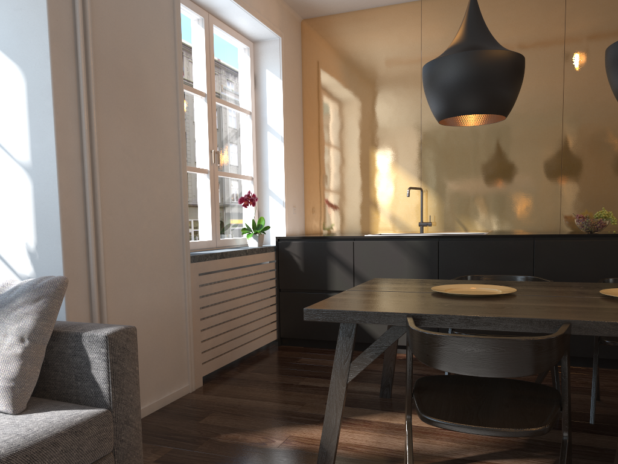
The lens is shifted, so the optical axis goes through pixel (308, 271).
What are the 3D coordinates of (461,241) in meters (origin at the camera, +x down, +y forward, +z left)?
(-0.21, 3.75, -1.07)

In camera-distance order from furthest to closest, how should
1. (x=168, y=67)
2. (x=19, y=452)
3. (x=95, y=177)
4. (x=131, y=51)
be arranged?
(x=168, y=67) > (x=131, y=51) > (x=95, y=177) > (x=19, y=452)

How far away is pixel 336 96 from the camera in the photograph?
15.4ft

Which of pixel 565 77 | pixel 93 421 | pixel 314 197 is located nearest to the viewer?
pixel 93 421

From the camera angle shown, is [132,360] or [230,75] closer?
[132,360]

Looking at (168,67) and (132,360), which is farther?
(168,67)

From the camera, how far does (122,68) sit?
2605mm

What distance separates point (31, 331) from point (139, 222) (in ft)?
3.68

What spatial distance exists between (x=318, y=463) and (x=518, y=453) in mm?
894

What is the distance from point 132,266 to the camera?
8.84 ft

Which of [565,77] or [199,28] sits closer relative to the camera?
[565,77]

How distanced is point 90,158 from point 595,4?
3746 mm

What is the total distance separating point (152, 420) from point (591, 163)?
3.58 meters

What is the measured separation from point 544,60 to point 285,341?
2.97 metres

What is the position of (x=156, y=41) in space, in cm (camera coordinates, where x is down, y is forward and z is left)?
(-123, 285, 81)

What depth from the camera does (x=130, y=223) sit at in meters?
2.68

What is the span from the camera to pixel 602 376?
3.36m

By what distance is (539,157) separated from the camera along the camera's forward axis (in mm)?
4163

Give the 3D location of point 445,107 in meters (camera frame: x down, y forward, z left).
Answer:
(-0.67, 2.16, -0.55)

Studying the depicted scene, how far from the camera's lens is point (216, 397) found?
3089mm

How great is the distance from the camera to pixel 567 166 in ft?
13.4

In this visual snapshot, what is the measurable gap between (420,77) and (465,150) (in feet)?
2.38

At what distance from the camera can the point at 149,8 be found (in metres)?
2.79
